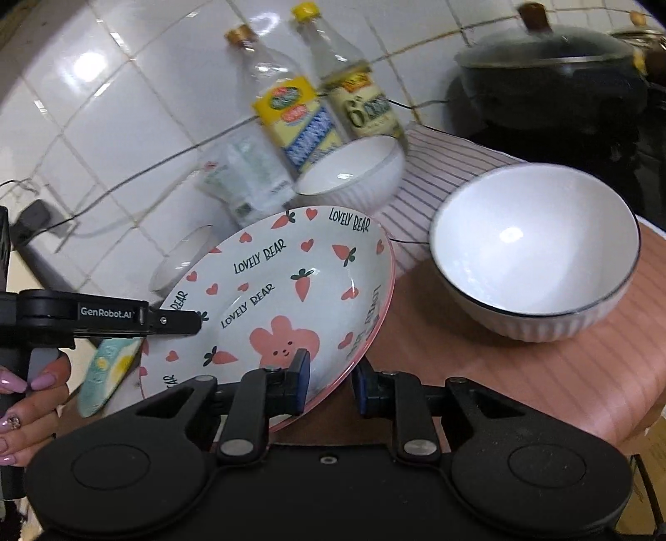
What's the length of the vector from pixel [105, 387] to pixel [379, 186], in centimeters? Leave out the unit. 47.9
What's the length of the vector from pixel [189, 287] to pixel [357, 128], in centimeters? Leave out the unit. 28.0
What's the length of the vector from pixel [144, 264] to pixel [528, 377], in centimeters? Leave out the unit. 52.0
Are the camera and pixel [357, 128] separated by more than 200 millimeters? Yes
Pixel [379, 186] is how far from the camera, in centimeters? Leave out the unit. 26.8
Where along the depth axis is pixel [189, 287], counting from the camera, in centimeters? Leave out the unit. 23.1
